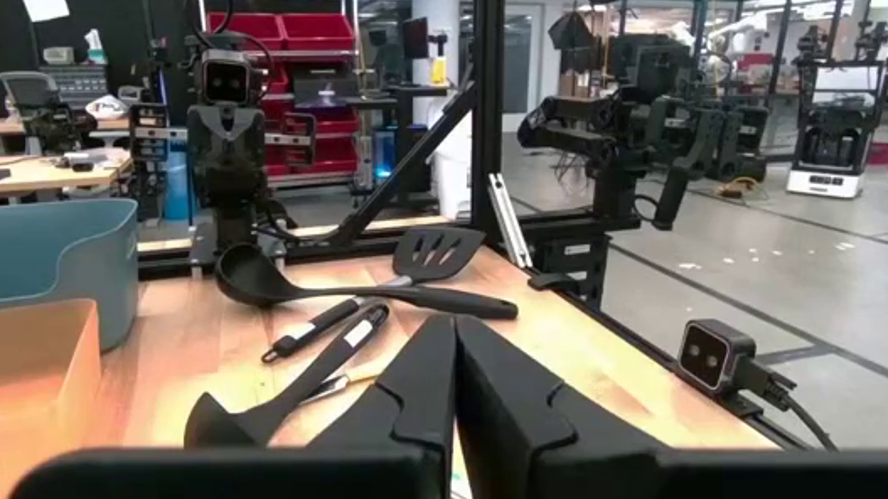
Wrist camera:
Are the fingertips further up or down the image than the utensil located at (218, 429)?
up
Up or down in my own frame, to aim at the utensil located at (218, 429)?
down
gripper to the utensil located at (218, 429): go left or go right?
left
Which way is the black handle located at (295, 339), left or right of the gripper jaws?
left
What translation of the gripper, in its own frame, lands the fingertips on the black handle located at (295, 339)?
left by 11.4 cm, down by 20.1 cm, forward by 36.0 cm
